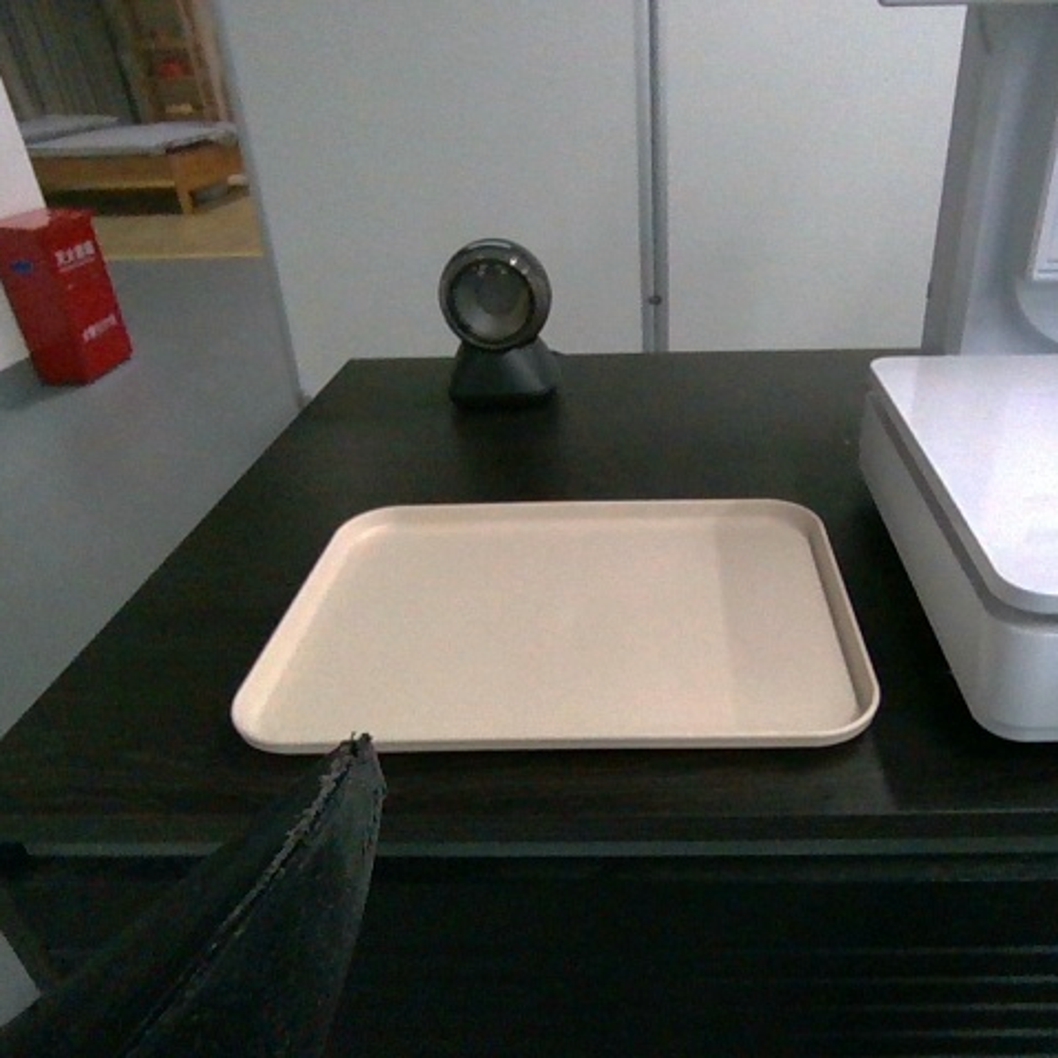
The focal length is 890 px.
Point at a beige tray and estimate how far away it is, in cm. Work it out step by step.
Pixel: (542, 626)
Endpoints: (278, 629), (854, 621)
Apparent span = √((854 − 278)² + (629 − 621)²) = 576 px
Physical span ≈ 30.2 cm
Depth = focal length × physical span ÷ apparent span = 890 × 30.2 ÷ 576 = 46.7 cm
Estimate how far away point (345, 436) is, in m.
0.714
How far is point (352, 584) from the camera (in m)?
0.520
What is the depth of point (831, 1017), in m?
0.414
